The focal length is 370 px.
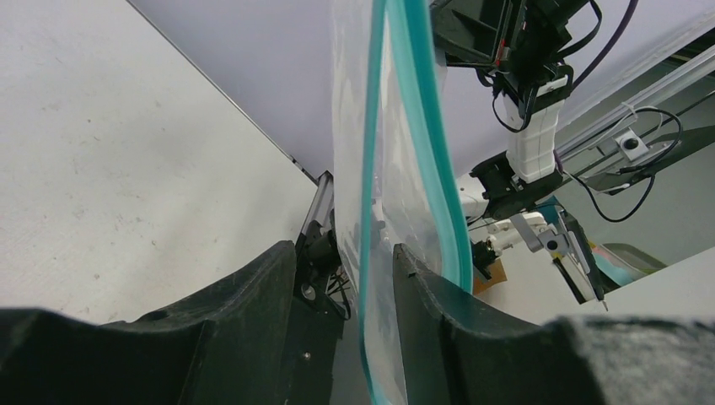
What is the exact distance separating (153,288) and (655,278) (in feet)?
8.32

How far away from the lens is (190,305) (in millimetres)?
82

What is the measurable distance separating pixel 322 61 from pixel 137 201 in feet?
1.55

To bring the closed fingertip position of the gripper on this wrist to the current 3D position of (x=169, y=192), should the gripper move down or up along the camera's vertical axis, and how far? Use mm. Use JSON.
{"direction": "up", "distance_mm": 37}

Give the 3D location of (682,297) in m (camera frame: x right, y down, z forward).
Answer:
(1.743, 0.481, 1.920)

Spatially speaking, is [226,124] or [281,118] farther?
[281,118]

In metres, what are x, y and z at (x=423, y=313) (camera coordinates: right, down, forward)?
(0.015, 0.024, 0.081)

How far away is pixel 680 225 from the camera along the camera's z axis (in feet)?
7.64

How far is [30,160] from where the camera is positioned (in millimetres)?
381

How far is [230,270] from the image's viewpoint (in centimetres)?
50.5

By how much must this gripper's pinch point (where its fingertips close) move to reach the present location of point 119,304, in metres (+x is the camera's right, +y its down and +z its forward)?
(-0.236, 0.082, 0.219)

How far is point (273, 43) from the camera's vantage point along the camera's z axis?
0.75 m

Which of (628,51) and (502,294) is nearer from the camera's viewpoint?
(628,51)

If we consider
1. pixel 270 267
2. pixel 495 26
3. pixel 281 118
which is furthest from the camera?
pixel 281 118

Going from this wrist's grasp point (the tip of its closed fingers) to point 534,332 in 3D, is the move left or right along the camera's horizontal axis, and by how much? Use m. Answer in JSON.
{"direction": "right", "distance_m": 0.024}

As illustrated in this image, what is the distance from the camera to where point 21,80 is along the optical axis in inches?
16.69

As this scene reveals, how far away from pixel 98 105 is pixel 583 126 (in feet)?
2.94

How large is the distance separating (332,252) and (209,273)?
0.21m

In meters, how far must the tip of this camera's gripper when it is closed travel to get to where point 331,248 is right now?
0.47

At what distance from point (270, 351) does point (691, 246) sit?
300.4cm

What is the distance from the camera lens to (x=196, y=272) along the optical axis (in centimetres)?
46.1

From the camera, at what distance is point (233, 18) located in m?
0.73

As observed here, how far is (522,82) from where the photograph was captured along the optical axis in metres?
0.41

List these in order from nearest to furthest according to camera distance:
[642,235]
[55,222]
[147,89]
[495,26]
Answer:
1. [495,26]
2. [55,222]
3. [147,89]
4. [642,235]

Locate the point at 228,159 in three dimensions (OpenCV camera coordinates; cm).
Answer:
(-22.4, -8.5, 64.2)

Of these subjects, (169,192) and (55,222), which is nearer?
(55,222)

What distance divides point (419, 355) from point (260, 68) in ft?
2.63
